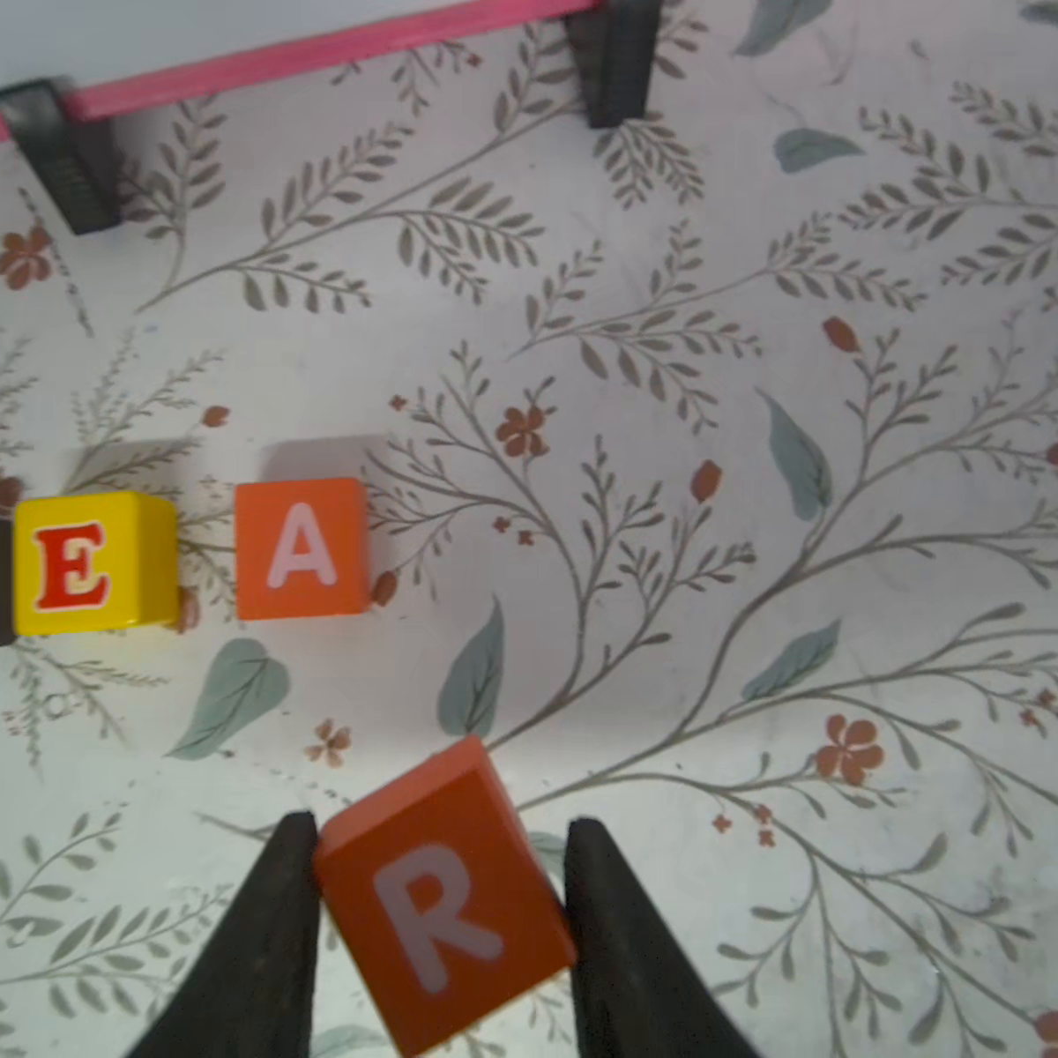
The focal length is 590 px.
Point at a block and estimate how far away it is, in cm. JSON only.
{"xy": [436, 890], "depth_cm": 9.1}
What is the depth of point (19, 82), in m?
0.136
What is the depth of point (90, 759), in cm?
14.8
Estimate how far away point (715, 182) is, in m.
0.159
